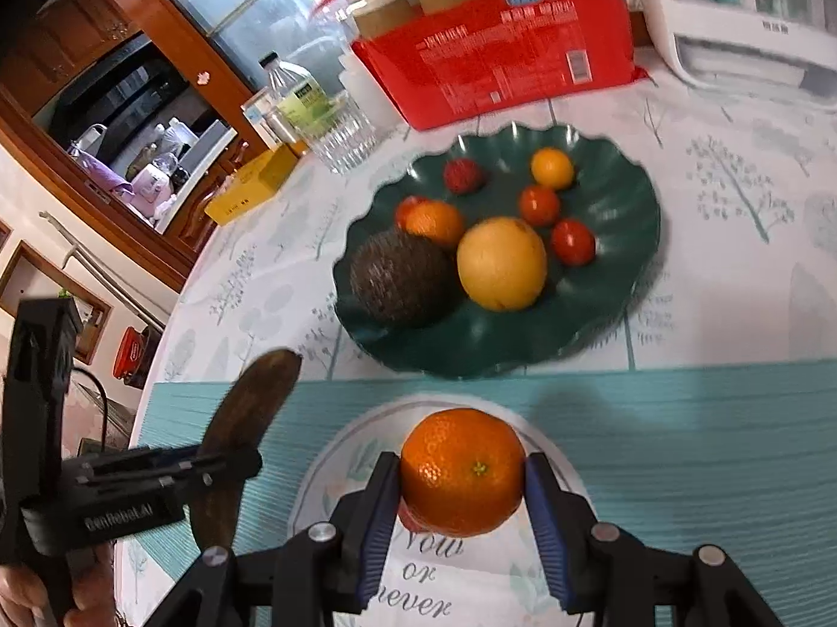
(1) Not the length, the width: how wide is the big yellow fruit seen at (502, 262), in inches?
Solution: About 1.9 inches.
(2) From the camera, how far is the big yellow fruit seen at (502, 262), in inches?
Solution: The depth is 7.4 inches.
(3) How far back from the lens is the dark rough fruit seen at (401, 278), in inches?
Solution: Approximately 8.2 inches.
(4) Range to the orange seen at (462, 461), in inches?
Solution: 4.4 inches from the camera.
